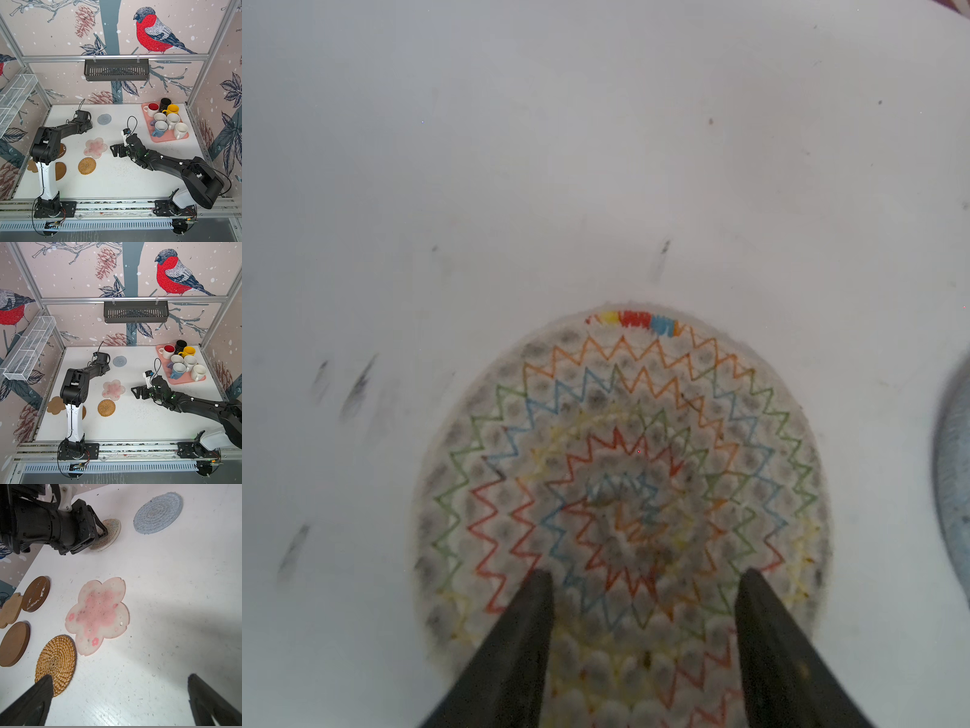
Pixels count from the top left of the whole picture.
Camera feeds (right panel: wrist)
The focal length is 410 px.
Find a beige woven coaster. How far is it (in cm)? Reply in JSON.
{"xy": [624, 498], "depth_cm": 10.3}
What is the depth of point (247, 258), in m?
0.105
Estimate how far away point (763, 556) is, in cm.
10.6
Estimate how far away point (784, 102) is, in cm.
14.2
